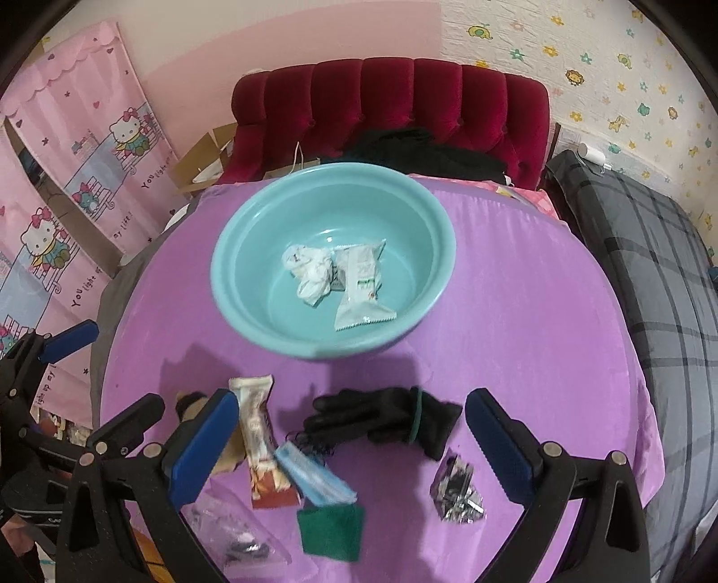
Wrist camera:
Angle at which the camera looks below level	58 deg
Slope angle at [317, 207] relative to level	64 deg
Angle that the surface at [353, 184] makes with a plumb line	31 deg
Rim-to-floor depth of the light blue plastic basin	9.5 centimeters
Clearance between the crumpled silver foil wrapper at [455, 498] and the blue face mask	7.6 centimeters
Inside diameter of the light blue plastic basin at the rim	25.3 centimeters
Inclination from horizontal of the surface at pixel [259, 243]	69 deg
